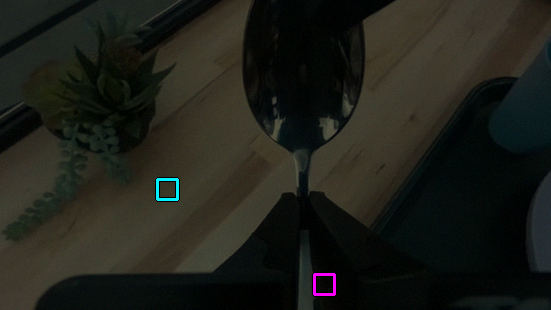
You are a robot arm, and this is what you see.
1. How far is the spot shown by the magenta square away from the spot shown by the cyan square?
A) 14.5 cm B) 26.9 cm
B)
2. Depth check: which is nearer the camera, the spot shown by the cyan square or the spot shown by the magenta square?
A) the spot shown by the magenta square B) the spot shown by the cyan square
A)
